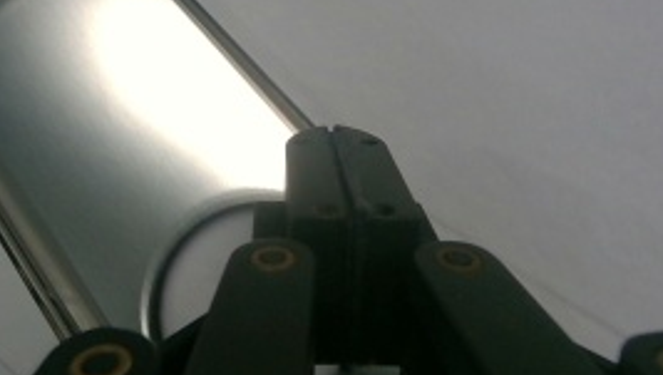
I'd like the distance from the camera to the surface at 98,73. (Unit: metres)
About 0.152 m.

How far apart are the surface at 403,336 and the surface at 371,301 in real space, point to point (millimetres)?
The distance is about 6 mm.

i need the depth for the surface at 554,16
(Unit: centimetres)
Approximately 15.4 cm.

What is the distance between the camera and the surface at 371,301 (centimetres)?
Its depth is about 8.0 cm.

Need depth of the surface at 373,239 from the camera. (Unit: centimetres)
That's 8.0 cm.

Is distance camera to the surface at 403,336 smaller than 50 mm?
No.

